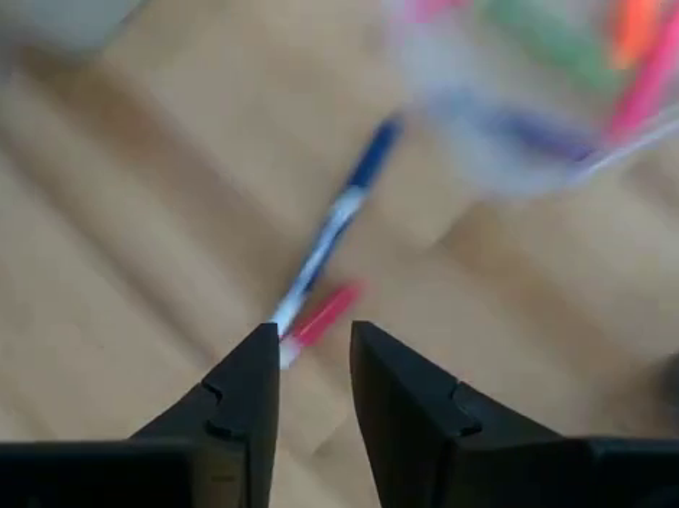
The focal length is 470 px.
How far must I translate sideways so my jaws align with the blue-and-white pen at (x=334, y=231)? Right by 2.1 cm.
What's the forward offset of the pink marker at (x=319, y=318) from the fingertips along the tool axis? 12.0 cm.
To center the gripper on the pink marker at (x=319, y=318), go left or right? Right.
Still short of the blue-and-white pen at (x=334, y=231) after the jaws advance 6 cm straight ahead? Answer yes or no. Yes.
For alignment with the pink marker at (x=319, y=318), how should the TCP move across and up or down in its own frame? Right by 1.4 cm, down by 5.7 cm.
